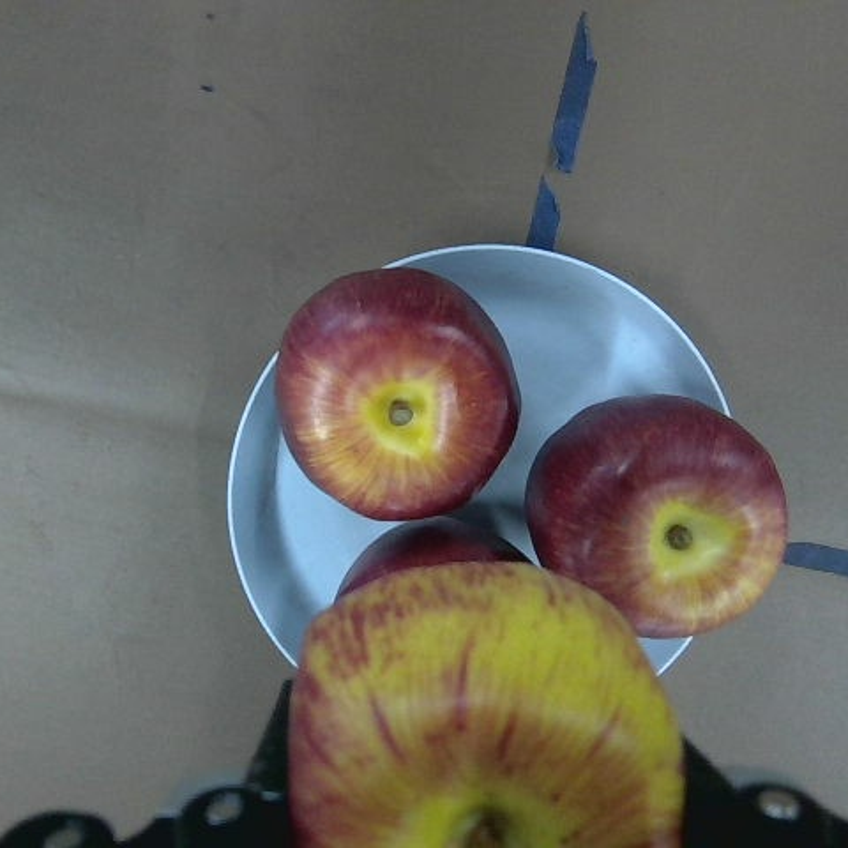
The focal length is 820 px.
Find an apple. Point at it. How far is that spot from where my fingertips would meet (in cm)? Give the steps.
Where the fingertips would meet: pixel (459, 719), depth: about 16.0 cm
Apple: pixel (398, 398), depth: about 23.3 cm
Ahead = object depth - fingertip depth = 23.3 - 16.0 = 7.3 cm
Right of the fingertips: about -1.2 cm
Down from the fingertips: about -6.5 cm
Total distance = sqrt(ahead^2 + right^2 + down^2) = sqrt(7.3^2 + (-1.2)^2 + (-6.5)^2) = 9.8 cm
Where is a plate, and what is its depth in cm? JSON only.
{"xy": [585, 336], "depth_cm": 29.5}
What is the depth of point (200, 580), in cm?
31.7
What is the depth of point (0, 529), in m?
0.31
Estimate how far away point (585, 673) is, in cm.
11.8
